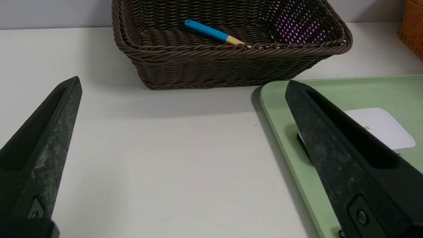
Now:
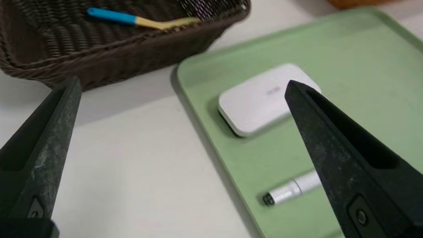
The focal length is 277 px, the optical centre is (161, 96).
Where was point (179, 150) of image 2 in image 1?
[253, 163]
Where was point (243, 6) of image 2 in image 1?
[343, 40]
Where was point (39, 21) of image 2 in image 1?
[141, 21]
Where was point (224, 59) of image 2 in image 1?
hidden
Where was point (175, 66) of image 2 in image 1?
[259, 86]
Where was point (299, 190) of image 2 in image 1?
hidden
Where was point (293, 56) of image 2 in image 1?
[381, 104]
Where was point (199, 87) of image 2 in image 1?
[281, 110]
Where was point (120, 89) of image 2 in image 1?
[202, 94]
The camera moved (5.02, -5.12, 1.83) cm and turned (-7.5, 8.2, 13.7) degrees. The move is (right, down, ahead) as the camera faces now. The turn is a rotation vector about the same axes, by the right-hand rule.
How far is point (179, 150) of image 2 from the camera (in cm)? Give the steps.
Same point in image 1: (253, 163)
Lens distortion: small
Without the rotation = (253, 163) rotated by (7.5, -8.2, -13.7) degrees = (218, 106)
Parallax in y = 106 - 150 = -44 px
Pixels from centre = 106 - 96 = 10 px
Depth = (focal length * move down - pixels from centre * move ahead) / parallax = (277 * (-5.12) - 10 * 1.83) / (-44) = (-1418.24 - 18.3) / (-44) = -1436.54 / (-44) = 32.6 cm
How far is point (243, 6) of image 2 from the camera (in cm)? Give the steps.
Same point in image 1: (343, 40)
Lens distortion: small
Without the rotation = (343, 40) rotated by (7.5, -8.2, -13.7) degrees = (276, -29)
Parallax in y = -29 - 6 = -35 px
Pixels from centre = -29 - 96 = -125 px
Depth = (focal length * move down - pixels from centre * move ahead) / parallax = (277 * (-5.12) - (-125) * 1.83) / (-35) = (-1418.24 - (-228.75)) / (-35) = -1189.49 / (-35) = 34.0 cm
